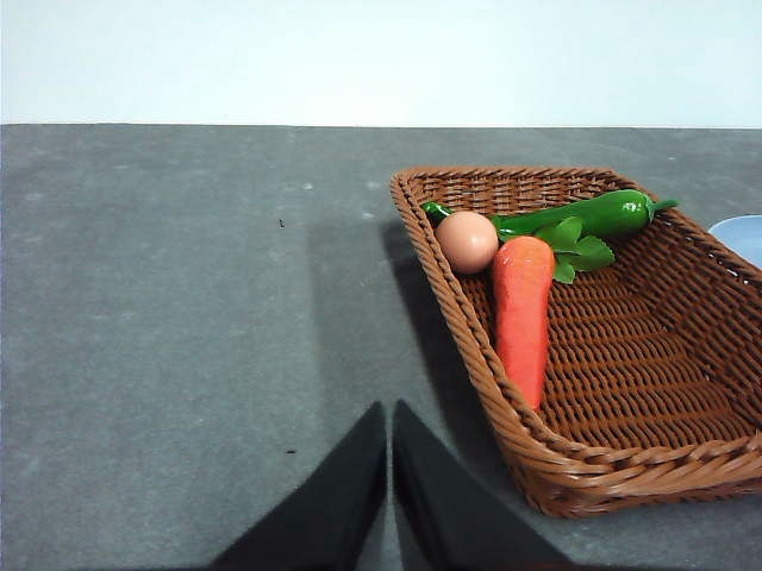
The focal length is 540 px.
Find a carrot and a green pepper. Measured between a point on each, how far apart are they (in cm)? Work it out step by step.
Carrot: pixel (525, 262), depth ≈ 33.4 cm
Green pepper: pixel (614, 213), depth ≈ 38.6 cm
Gap across the image ≈ 8.4 cm
Depth gap = 38.6 - 33.4 = 5.2 cm
Distance = √(gap across the image² + depth gap²) = √(8.4² + 5.2²) = 9.9 cm
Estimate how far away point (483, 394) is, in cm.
21.9
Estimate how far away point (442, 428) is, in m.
0.282
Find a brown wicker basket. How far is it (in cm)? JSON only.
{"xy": [649, 416], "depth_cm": 28.4}
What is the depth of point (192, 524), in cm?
22.9
